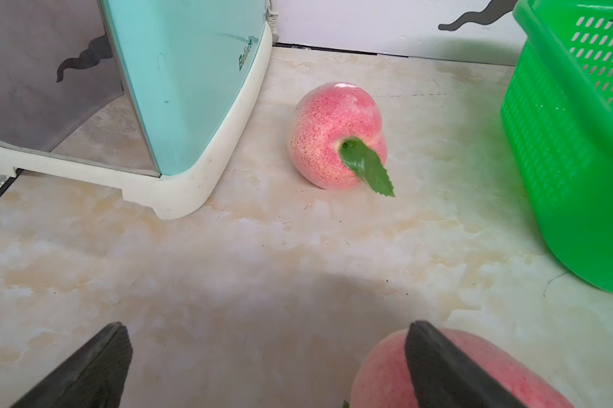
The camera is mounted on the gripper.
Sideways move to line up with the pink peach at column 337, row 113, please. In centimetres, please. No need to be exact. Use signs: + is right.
+5

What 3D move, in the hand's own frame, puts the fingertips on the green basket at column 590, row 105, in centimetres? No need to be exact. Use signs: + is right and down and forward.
+17, -5, +8

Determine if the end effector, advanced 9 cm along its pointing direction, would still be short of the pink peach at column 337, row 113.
yes

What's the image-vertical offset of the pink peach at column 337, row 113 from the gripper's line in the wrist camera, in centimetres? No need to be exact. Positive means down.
-4

